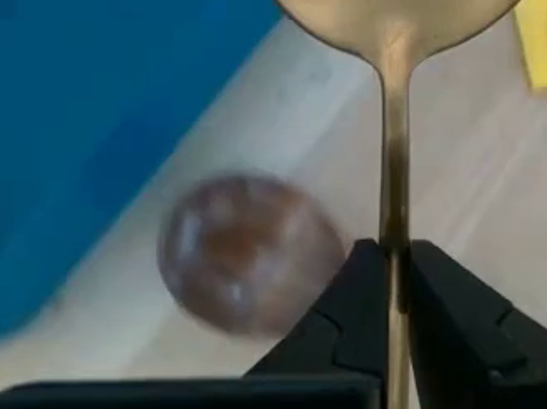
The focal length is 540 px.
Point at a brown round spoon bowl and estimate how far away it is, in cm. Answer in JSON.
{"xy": [245, 246], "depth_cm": 19.5}
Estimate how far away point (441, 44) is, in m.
0.100
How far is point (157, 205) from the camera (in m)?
0.216
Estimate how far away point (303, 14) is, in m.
0.100
